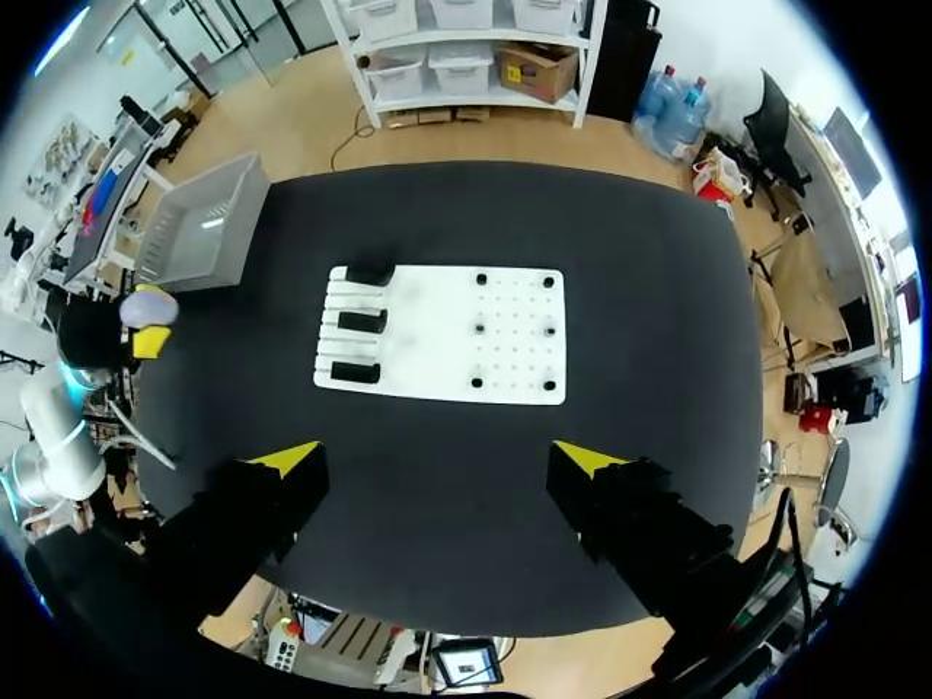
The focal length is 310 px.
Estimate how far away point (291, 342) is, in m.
0.378
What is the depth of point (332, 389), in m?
0.355
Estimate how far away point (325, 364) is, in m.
0.358
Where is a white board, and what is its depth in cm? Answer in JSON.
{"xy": [457, 334], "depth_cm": 34.8}
